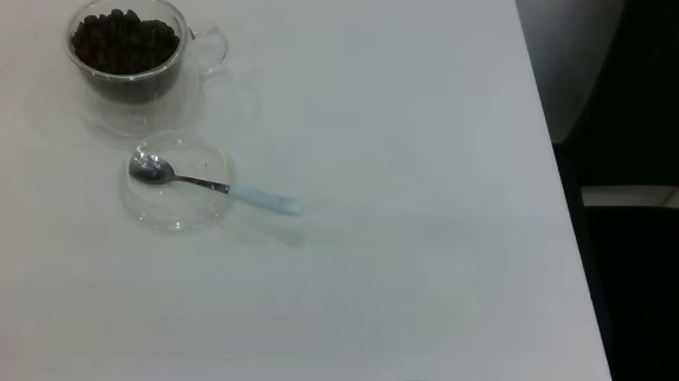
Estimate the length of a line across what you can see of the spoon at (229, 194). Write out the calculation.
True size ≈ 13.3 cm
Edges: (129, 162), (295, 215)
Size in pixels = sqrt((295 - 129)^2 + (215 - 162)^2) = 174 px
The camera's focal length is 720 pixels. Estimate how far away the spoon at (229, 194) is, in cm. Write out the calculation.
Depth = focal length * true size / size in pixels = 720 * 13.3 / 174 = 55.0 cm
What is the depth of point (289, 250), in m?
0.528
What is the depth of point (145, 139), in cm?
57.0
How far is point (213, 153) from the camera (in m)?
0.567
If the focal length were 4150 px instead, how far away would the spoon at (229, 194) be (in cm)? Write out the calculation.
Depth = focal length * true size / size in pixels = 4150 * 13.3 / 174 = 317.2 cm
